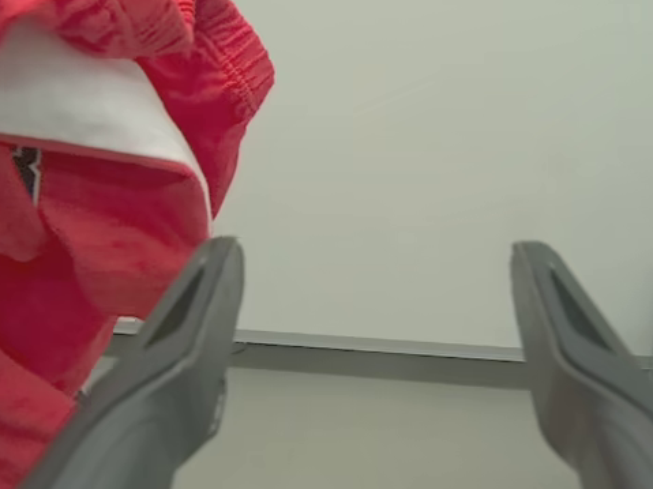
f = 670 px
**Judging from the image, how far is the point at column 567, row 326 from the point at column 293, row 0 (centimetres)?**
66.9 cm

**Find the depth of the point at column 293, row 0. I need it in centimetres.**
69.7 cm

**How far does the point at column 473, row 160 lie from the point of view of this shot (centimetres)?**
73.0 cm

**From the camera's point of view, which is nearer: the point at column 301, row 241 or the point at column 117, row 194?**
the point at column 117, row 194

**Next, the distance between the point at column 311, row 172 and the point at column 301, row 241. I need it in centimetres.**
9.5 cm

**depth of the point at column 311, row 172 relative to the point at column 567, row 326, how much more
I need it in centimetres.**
69.3 cm

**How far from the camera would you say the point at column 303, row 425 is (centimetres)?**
85.0 cm

